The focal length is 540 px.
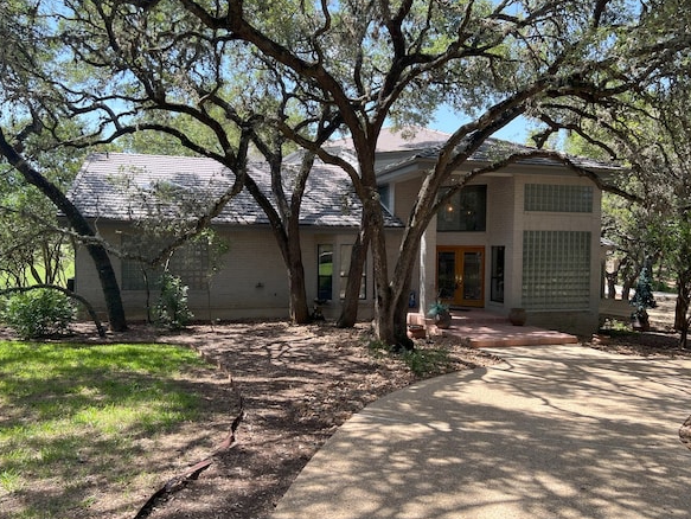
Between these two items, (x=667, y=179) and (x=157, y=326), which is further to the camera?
(x=157, y=326)

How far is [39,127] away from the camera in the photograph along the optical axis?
13.9 m

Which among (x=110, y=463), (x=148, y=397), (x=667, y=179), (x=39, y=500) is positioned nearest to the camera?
(x=39, y=500)

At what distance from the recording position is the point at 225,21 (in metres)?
8.79

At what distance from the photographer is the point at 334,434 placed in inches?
242

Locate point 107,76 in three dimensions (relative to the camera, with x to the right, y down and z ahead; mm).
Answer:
(-5595, -4299, 12797)

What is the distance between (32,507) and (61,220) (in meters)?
11.7

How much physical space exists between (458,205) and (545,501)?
45.7 ft

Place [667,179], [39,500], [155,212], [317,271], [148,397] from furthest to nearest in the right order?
[317,271] > [155,212] > [667,179] > [148,397] > [39,500]

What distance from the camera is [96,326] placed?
13.1 metres

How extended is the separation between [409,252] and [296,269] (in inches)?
200

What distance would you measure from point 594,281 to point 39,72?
15.7 m

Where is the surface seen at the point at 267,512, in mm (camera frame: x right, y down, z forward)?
(-617, 1997, 4219)

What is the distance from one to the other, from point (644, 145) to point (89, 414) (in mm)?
11756

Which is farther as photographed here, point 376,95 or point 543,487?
point 376,95

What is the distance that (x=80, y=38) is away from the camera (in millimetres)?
10873

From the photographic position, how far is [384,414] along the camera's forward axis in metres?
6.96

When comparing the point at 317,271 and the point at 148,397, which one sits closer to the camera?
the point at 148,397

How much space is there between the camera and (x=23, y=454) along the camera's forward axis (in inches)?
209

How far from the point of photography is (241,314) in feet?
54.6

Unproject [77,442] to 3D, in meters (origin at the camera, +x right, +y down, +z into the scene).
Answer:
(-2.82, 1.93, 5.67)

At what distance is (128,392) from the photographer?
765cm

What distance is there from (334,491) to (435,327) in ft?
30.2
